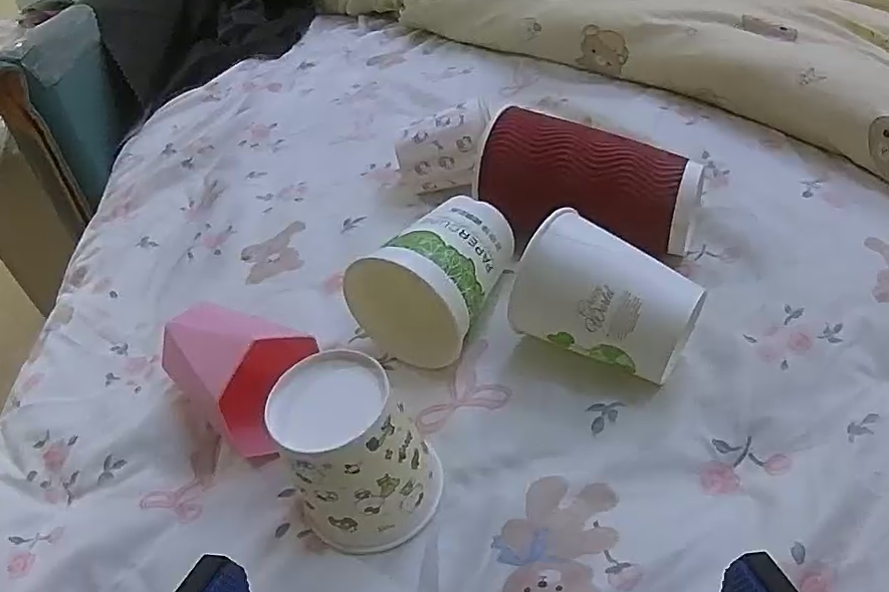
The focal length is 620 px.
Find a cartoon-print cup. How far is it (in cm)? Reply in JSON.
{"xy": [360, 466], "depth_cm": 23.1}
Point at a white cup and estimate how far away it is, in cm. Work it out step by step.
Position in the image: (606, 300)
Opposite edges: (521, 258), (685, 342)
Size in pixels = sqrt((685 - 521)^2 + (342 - 258)^2) = 184 px
Actual size: about 8.3 cm
Distance = focal length * actual size / size in pixels = 620 * 8.3 / 184 = 28.0 cm
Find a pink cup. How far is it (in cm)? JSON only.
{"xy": [234, 375], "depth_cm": 26.5}
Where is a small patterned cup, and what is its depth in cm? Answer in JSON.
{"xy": [440, 144], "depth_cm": 40.6}
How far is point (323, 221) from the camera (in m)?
0.44
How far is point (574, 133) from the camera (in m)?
0.34
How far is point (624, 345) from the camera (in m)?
0.28
